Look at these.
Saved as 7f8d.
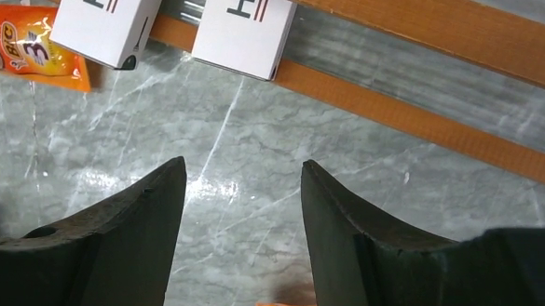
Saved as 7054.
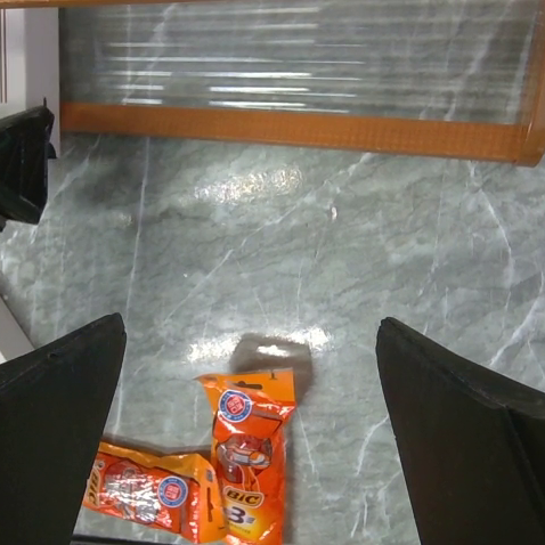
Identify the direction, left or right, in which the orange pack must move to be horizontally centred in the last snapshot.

right

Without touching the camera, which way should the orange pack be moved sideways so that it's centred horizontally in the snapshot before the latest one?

right

